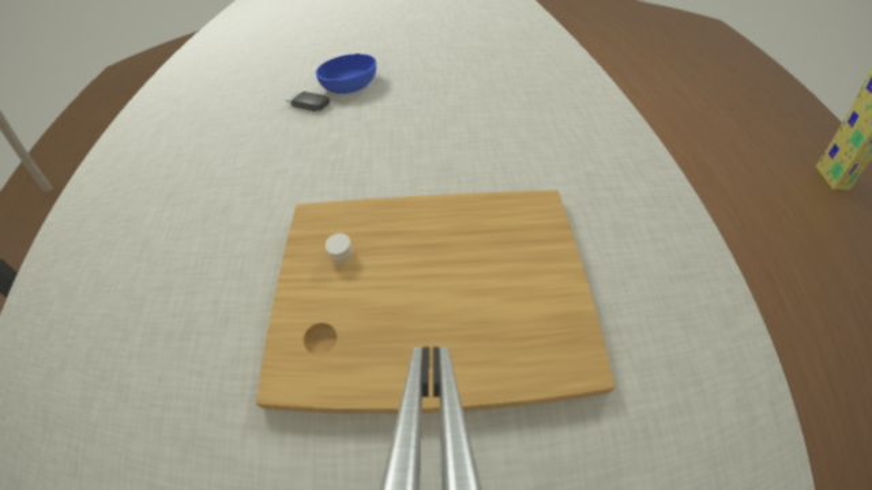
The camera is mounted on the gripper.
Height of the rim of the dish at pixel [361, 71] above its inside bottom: 1.5 cm
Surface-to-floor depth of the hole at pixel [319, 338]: 0.5 cm
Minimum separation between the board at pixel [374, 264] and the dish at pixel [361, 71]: 13.1 cm
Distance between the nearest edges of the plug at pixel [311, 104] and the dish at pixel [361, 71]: 0.7 cm
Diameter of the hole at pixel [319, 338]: 1.6 cm
